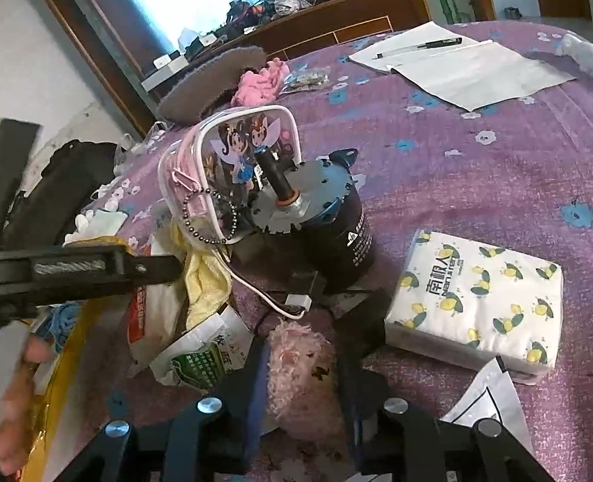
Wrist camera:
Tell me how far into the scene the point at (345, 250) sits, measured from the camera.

Approximately 158 mm.

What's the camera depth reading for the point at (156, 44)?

It's 1246 mm away.

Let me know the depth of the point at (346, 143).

Around 275 mm.

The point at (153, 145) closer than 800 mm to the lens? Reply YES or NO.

YES

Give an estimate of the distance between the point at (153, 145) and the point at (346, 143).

~472 mm

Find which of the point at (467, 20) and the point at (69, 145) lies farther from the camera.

The more distant is the point at (69, 145).

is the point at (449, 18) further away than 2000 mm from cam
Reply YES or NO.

NO

